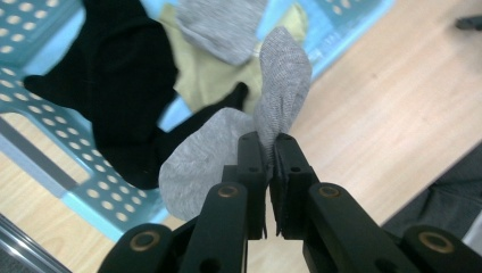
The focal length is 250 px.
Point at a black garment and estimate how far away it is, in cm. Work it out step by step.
Location: (110, 80)
Opposite edges: (94, 139), (169, 44)
Span in the image = √((169 − 94)² + (139 − 44)²) = 121 px
True span ≈ 11.4 cm
Distance from the camera = focal length × true span / span in the image = 250 × 11.4 / 121 = 23.6 cm
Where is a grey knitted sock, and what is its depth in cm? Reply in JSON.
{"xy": [218, 23], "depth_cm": 23.3}
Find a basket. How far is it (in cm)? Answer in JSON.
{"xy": [41, 24], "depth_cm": 22.8}
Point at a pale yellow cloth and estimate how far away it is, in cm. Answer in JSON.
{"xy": [208, 76], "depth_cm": 25.1}
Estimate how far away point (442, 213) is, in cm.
39.7
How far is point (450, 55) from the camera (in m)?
0.280
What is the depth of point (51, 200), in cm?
27.0
